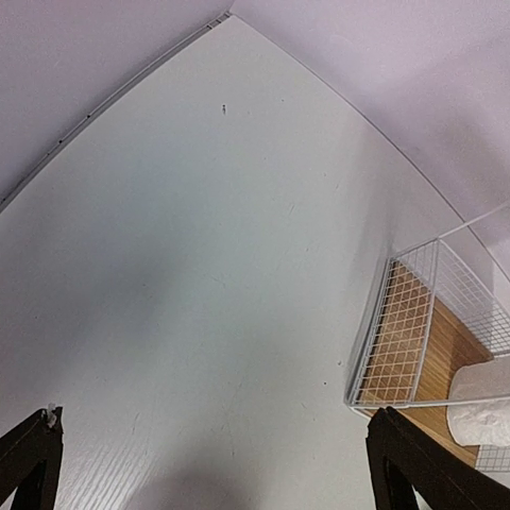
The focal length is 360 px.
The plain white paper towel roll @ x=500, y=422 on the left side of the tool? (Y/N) N
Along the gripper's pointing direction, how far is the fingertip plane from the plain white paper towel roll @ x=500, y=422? Approximately 12 centimetres.
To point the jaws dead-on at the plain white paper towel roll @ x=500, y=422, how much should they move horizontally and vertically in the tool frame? Right: 33 centimetres / down: 22 centimetres.
